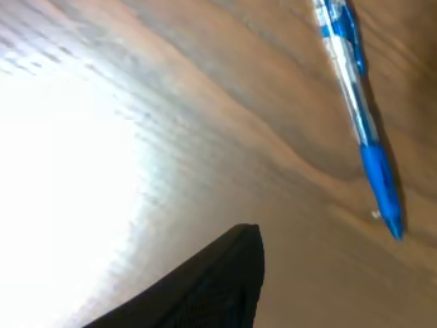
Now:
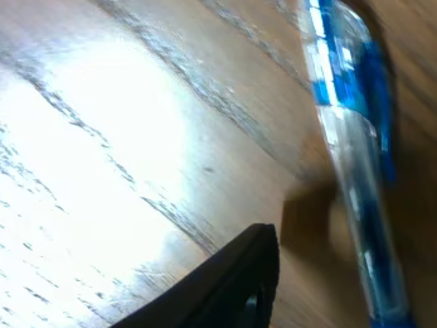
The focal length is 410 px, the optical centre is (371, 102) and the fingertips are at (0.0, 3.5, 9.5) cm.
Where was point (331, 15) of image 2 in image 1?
out of view
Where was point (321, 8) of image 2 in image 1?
out of view
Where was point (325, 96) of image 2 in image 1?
[327, 32]
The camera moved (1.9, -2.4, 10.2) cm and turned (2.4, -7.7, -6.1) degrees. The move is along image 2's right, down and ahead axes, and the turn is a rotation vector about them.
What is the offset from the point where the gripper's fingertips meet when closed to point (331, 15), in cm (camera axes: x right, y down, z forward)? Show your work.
In image 1: out of view, so can't triangulate
Depth ≈ 9.0 cm
Right of the camera = (x - centre x) * depth / focal length = (331 - 371) * 9.0 / 410 = -0.9 cm
Down from the camera = (y - centre y) * depth / focal length = (15 - 102) * 9.0 / 410 = -1.9 cm
From the fingertips = (right, down, depth) - fingertips = (-0.9, -1.9, 9.0) - (0.0, 3.5, 9.5) = (-0.9, -5.4, -0.5) cm
Between the fingers? no
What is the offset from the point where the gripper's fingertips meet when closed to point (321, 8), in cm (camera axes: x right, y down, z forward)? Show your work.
In image 1: out of view, so can't triangulate
Depth ≈ 9.0 cm
Right of the camera = (x - centre x) * depth / focal length = (321 - 371) * 9.0 / 410 = -1.1 cm
Down from the camera = (y - centre y) * depth / focal length = (8 - 102) * 9.0 / 410 = -2.1 cm
From the fingertips = (right, down, depth) - fingertips = (-1.1, -2.1, 9.0) - (0.0, 3.5, 9.5) = (-1.1, -5.6, -0.5) cm
Between the fingers? no
